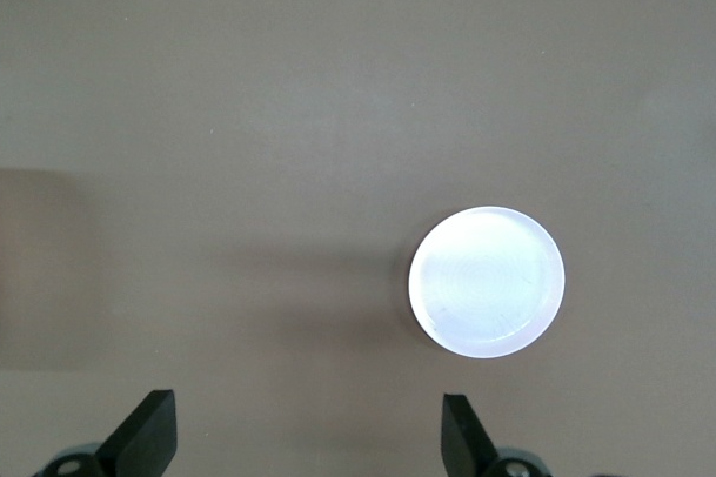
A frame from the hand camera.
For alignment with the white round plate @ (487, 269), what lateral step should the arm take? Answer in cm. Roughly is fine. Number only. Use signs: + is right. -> +19
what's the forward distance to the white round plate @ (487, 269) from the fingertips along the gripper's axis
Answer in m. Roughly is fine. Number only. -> 0.39
